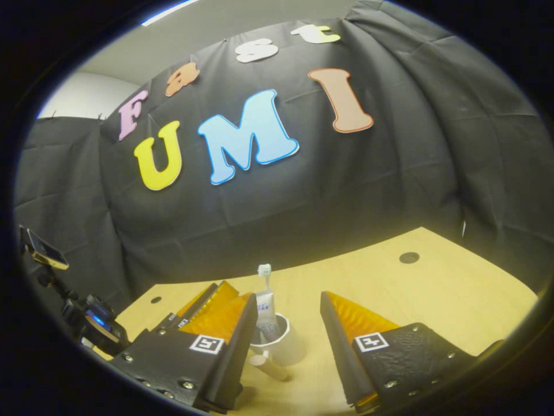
- Quick one: depth of the point at x=296, y=329?
- In this image, the depth of the point at x=296, y=329 is roughly 10.5in.
- Which object lies further away from the lens, the point at x=155, y=322 or the point at x=148, y=249?
- Of the point at x=155, y=322 and the point at x=148, y=249, the one sitting further away is the point at x=148, y=249.
- camera to the point at x=334, y=110 distance pls
- Measured from the camera, the point at x=334, y=110 is 21.2in away.
- Given 40in, is the point at x=302, y=127 nearer the camera than that? Yes or no?
- Yes
- Say the depth of the point at x=277, y=236.
- The z-distance from the camera to the point at x=277, y=236 is 24.8in.
- What's the straight distance from the point at x=148, y=249 over to the point at x=434, y=155?
- Straight-line distance, the point at x=148, y=249 to the point at x=434, y=155: 54.5in.
- Distance of the point at x=434, y=155 from the lens?
- Looking through the camera, the point at x=434, y=155 is about 19.3in away.
